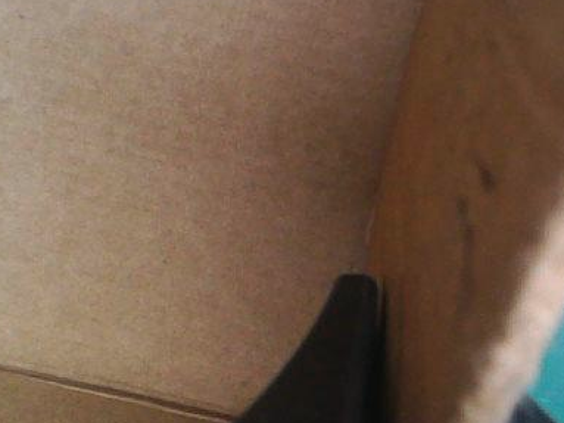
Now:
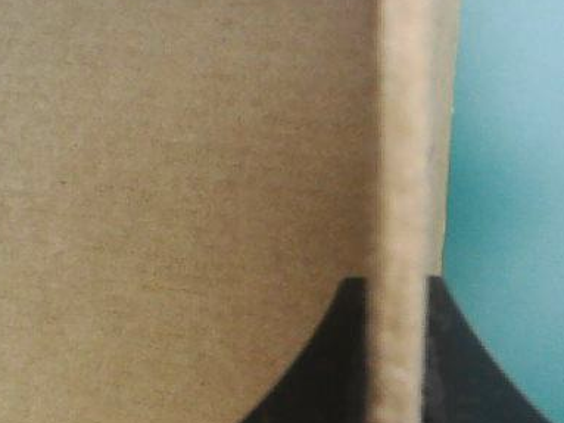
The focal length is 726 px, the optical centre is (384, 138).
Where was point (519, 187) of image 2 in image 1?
out of view
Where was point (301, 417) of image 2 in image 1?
on the gripper
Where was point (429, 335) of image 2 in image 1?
on the gripper
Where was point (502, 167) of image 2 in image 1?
out of view
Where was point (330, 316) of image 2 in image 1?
on the gripper
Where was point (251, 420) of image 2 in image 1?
on the gripper
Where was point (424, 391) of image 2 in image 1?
on the gripper
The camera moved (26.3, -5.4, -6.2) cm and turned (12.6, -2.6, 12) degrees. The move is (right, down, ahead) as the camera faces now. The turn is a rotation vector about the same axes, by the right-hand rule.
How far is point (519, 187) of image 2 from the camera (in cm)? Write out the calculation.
In image 1: out of view, so can't triangulate
Depth by eye ≈ 22.8 cm
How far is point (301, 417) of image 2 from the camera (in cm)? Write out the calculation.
In image 1: it moves with the camera, so can't triangulate
Depth by eye ≈ 7.8 cm
